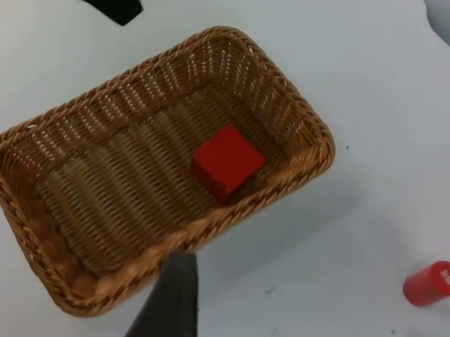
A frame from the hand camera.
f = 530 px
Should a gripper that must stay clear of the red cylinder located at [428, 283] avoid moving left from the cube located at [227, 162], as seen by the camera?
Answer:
no
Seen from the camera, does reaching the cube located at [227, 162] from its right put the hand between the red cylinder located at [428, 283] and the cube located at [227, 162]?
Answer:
yes
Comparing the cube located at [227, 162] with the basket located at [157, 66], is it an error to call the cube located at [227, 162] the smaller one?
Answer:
no
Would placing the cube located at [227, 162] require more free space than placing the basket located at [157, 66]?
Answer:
no
